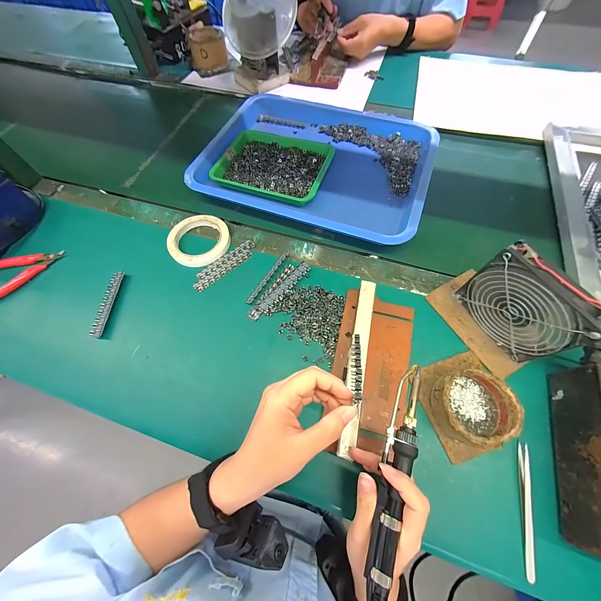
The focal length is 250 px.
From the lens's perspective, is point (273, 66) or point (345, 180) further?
point (273, 66)

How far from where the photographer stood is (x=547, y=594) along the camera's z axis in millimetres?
253

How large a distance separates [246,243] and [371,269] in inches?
8.56

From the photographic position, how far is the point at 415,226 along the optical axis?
41.4cm

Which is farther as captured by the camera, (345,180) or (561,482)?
(345,180)

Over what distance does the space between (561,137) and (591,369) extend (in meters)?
0.510

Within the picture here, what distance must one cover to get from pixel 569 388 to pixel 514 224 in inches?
12.01

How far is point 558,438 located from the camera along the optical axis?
0.297 metres

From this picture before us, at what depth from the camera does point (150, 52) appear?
0.683 metres

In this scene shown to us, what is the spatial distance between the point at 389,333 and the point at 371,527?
21.6cm

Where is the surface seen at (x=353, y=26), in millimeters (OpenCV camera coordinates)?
(138, -716, 662)

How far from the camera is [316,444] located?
0.655ft

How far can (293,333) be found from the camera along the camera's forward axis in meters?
0.368

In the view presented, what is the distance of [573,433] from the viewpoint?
28.1 cm

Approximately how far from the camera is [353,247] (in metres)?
0.454

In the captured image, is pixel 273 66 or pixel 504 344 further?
pixel 273 66

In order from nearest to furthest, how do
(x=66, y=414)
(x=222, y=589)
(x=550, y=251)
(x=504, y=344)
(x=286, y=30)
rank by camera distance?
1. (x=222, y=589)
2. (x=504, y=344)
3. (x=550, y=251)
4. (x=286, y=30)
5. (x=66, y=414)

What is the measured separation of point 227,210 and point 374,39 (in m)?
0.646

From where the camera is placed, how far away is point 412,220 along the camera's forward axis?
422mm

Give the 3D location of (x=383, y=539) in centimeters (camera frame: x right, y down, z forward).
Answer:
(7.0, 20.3, 21.5)

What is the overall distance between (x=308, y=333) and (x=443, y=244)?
0.987 ft

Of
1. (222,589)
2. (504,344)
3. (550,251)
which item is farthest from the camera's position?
(550,251)

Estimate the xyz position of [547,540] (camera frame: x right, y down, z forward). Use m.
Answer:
(0.262, 0.254, 0.268)
